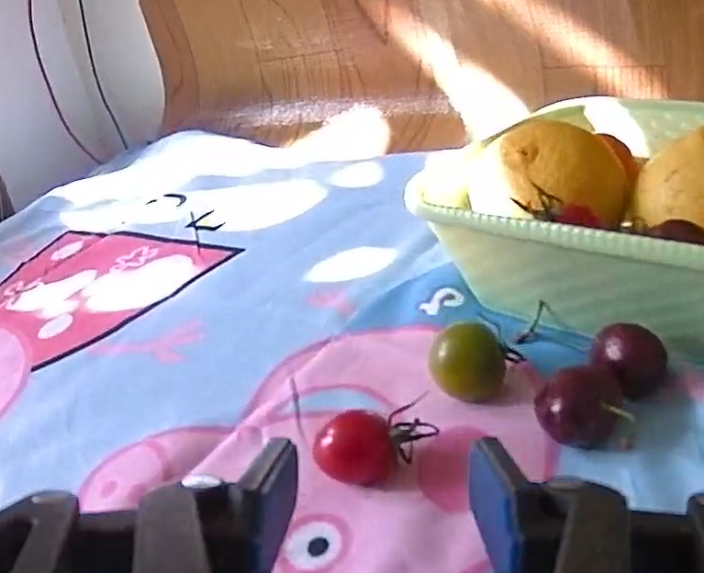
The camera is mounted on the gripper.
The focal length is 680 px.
Comparing how far the spot at [348, 265] and the spot at [700, 475] are from the camera, the farther is the spot at [348, 265].
Comparing how far the spot at [693, 35] and the spot at [122, 156] are from the camera, the farther is the spot at [122, 156].
Comparing how far the spot at [232, 541] and the spot at [644, 89] are from the camera, the farther is the spot at [644, 89].
The distance separating the spot at [348, 265] and the spot at [644, 89] is roughly 9.3 inches.
The actual distance between the spot at [232, 541] and the spot at [693, 35] is close to 16.2 inches.
Measured from the camera, the spot at [502, 516] is 3.8 inches away.
The 3D distance between the spot at [122, 156] and the spot at [502, 516] comes to 27.7 inches.
